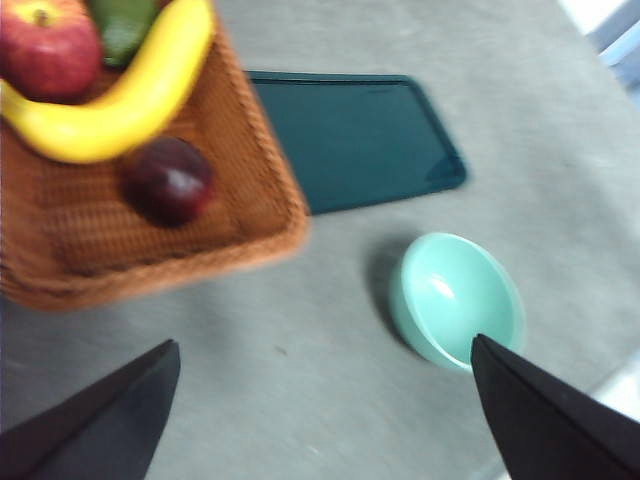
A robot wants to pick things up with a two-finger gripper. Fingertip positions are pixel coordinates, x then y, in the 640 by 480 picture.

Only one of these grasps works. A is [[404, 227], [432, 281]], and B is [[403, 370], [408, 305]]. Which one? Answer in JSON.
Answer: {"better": "A", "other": "slips"}

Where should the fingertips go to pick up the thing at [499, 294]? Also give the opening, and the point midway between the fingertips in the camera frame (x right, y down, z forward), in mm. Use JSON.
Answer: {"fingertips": [[419, 226], [438, 283]], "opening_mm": 60, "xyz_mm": [97, 13, 435]}

